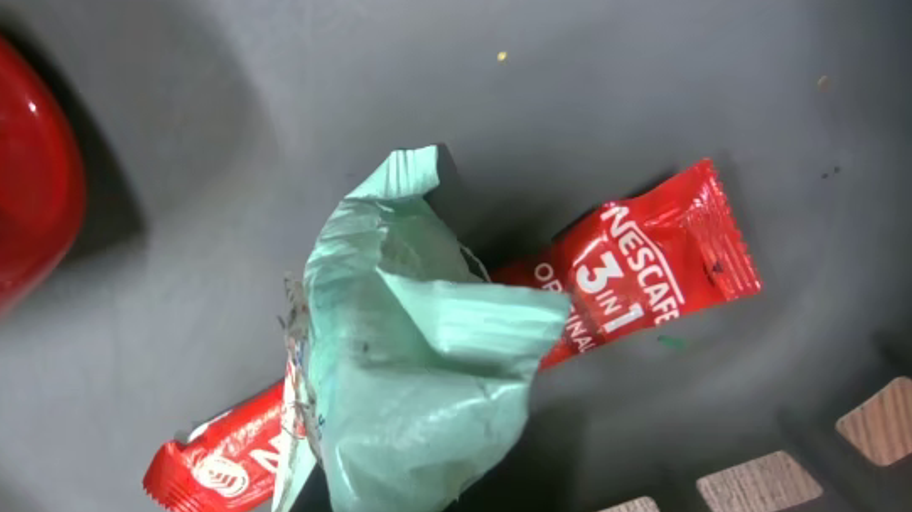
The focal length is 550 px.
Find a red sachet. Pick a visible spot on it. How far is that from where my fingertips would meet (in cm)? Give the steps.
Where the fingertips would meet: pixel (372, 483), depth ≈ 9.5 cm
Red sachet: pixel (648, 263), depth ≈ 10.8 cm
Ahead = object depth - fingertip depth = 10.8 - 9.5 = 1.3 cm
Right of the fingertips ≈ 5.5 cm
Down from the fingertips ≈ -3.9 cm
Distance = √(ahead² + right² + down²) = √(1.3² + 5.5² + (-3.9)²) = 6.9 cm
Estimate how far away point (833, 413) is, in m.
0.116
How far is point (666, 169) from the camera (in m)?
0.110
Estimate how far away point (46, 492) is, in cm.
16.5
